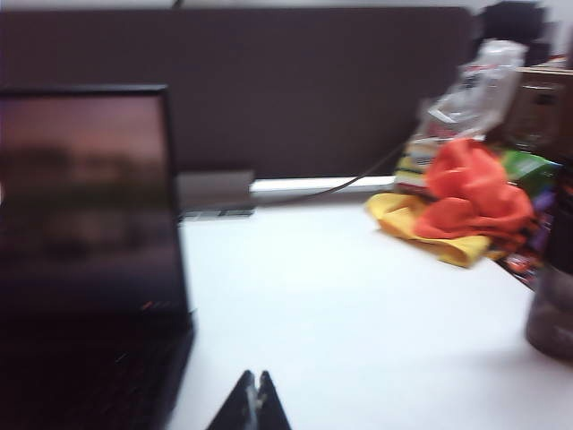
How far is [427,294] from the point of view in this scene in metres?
0.516

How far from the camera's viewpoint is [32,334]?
0.422 m

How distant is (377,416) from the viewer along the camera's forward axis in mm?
352

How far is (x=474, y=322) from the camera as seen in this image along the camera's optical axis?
464 millimetres

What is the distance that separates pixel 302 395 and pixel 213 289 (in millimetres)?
204

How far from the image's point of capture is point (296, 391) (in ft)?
1.239

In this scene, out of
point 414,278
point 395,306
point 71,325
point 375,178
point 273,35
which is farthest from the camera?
point 375,178

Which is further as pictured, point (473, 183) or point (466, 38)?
point (466, 38)

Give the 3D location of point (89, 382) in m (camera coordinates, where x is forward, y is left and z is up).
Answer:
(0.366, 0.181, -0.151)

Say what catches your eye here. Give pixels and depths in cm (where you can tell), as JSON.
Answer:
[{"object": "dark container", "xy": [550, 313], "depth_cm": 40.5}, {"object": "cable", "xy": [340, 186]}, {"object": "plastic bag", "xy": [470, 89], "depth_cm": 71.2}]

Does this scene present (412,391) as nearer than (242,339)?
Yes

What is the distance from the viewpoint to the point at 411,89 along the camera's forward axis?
0.767m

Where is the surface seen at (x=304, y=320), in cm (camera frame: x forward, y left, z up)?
(47.2, -1.5, -12.4)

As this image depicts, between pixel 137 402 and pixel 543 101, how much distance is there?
706 mm

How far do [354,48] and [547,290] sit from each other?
512 millimetres

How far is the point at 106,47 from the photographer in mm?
702

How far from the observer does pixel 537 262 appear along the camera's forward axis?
572mm

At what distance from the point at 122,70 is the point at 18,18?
177 millimetres
